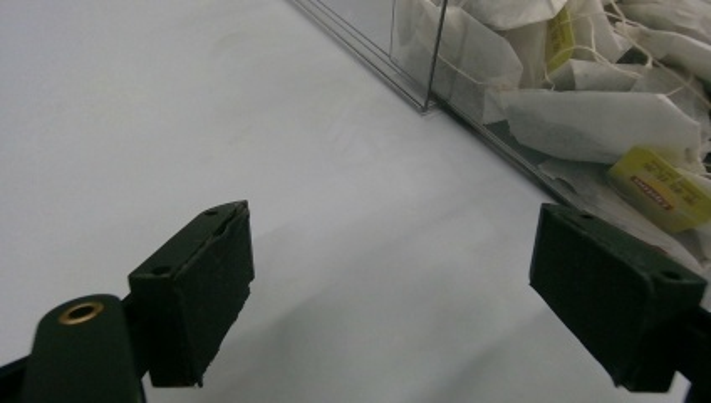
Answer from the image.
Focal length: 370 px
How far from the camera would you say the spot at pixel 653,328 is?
The spot at pixel 653,328 sits about 2.4 inches away.
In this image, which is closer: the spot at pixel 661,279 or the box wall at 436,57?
Closer: the spot at pixel 661,279
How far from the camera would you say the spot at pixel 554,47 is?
The spot at pixel 554,47 sits about 4.8 inches away.
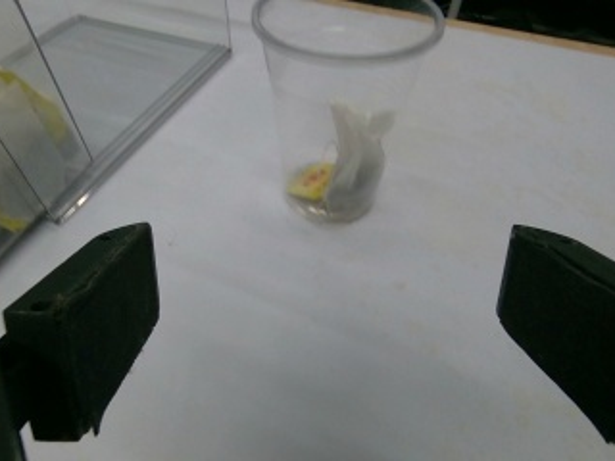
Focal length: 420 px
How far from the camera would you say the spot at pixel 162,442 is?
The spot at pixel 162,442 sits about 5.8 inches away.
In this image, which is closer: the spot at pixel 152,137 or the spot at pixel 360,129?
Closer: the spot at pixel 360,129
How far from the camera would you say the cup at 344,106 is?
The cup at 344,106 sits about 6.0 inches away.
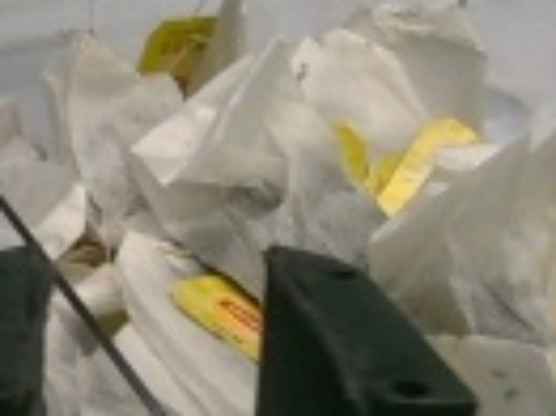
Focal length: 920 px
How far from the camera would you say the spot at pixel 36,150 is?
The spot at pixel 36,150 sits about 7.9 inches away.
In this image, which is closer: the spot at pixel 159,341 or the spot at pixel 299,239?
Closer: the spot at pixel 159,341
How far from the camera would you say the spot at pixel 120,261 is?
The spot at pixel 120,261 sits about 6.4 inches away.
